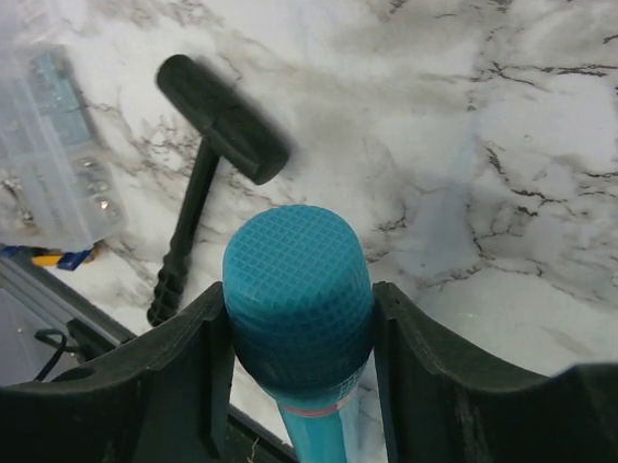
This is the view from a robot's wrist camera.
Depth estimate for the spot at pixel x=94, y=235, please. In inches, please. About 11.6 in.
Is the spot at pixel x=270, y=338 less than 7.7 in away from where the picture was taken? Yes
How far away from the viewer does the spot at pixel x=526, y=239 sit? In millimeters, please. That's 152 mm.
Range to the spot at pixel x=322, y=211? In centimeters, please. 12.0 cm.
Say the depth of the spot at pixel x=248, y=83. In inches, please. Roughly 7.9 in.
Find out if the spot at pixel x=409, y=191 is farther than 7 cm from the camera Yes
